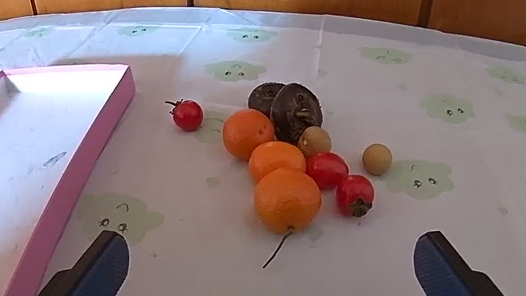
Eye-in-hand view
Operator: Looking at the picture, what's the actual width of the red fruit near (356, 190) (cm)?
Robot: 2.5 cm
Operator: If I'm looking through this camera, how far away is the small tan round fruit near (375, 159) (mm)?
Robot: 260 mm
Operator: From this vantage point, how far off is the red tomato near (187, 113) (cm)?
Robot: 29.4 cm
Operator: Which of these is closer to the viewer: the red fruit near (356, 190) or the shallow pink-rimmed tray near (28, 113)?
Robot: the red fruit
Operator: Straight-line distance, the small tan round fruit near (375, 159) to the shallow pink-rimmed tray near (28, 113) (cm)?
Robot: 34.2 cm
